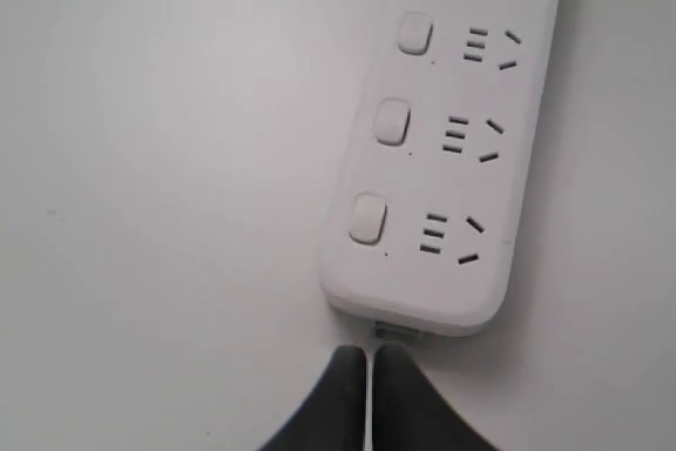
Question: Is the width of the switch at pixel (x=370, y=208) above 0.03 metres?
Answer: no

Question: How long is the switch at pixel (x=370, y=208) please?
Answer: roughly 0.018 metres

